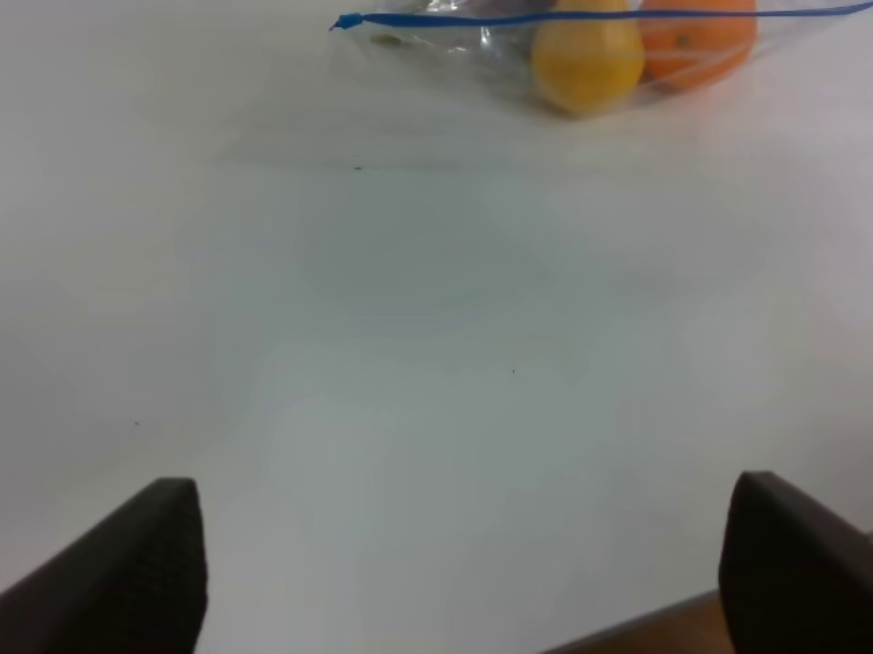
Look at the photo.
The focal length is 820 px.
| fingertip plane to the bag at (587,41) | 0.374 m |
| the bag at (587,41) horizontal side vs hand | Right |
